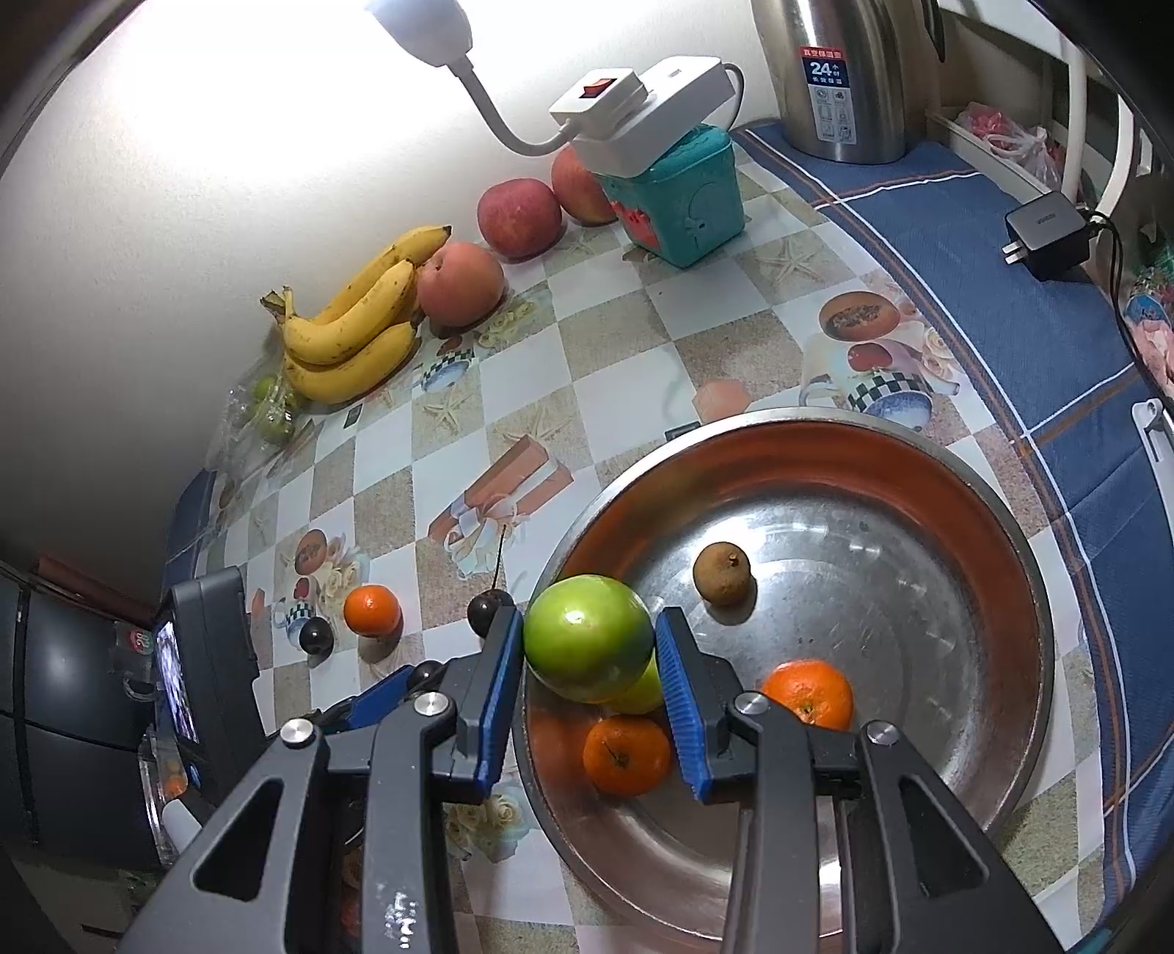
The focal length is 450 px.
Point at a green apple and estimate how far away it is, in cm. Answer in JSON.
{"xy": [588, 641], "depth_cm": 10.6}
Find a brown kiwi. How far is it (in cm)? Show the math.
Location: (723, 581)
Edge pixels: (716, 542), (727, 606)
Apparent span = sqrt((727 - 716)^2 + (606 - 542)^2) = 65 px
Real span: about 2.8 cm
Distance from the camera = focal length * real span / apparent span = 450 * 2.8 / 65 = 19.4 cm
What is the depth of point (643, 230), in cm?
26.6
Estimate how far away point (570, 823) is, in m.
0.158
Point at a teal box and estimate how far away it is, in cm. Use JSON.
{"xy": [682, 207], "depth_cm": 23.2}
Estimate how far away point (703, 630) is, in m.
0.195
